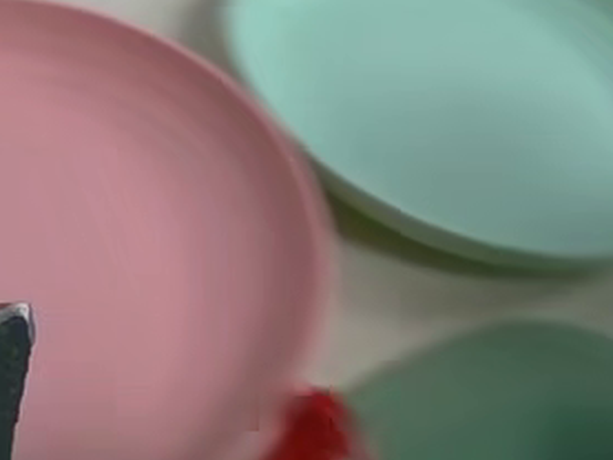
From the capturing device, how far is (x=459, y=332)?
0.849 ft

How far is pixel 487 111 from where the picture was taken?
339mm

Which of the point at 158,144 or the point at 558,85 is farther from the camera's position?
the point at 558,85

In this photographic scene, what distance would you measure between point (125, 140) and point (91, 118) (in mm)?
15

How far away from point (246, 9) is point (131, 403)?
178 millimetres

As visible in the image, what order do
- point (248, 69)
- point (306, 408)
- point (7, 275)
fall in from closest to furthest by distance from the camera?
1. point (306, 408)
2. point (7, 275)
3. point (248, 69)

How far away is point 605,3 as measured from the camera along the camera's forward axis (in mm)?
397

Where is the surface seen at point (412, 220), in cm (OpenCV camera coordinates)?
(3.2, -0.3, 27.1)

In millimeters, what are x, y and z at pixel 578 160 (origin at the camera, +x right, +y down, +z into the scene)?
(101, -26, 330)

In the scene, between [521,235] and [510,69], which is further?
[510,69]

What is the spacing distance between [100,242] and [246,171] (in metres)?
0.05

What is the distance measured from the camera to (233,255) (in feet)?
0.85

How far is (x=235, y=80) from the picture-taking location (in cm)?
31.9

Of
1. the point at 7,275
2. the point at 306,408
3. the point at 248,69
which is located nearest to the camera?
the point at 306,408

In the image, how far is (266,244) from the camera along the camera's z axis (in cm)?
26.3

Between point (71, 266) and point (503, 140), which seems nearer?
point (71, 266)

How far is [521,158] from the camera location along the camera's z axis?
32.3 centimetres

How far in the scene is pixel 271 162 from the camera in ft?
0.92

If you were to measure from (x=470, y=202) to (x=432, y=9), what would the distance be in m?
0.12

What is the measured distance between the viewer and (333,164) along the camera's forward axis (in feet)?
0.91

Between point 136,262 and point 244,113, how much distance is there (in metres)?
0.07

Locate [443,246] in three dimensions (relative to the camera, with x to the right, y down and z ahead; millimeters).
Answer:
(43, 5, 274)

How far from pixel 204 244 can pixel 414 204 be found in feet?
0.24
